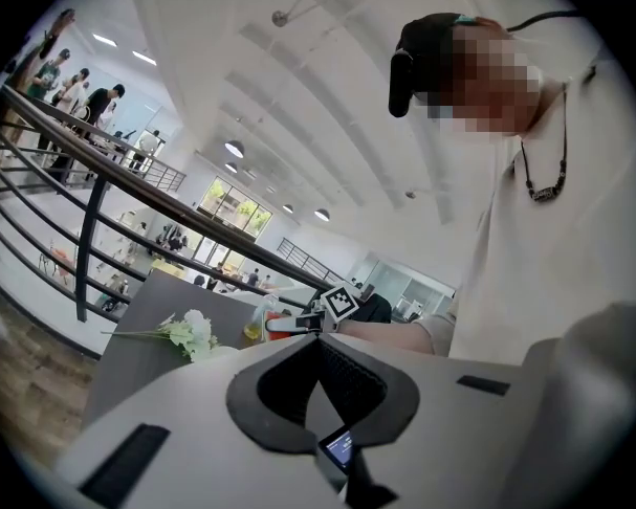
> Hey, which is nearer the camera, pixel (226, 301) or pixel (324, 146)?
pixel (226, 301)
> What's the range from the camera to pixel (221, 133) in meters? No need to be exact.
4.3
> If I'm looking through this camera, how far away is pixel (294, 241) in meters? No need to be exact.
7.0
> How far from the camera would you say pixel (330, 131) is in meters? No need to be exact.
3.0
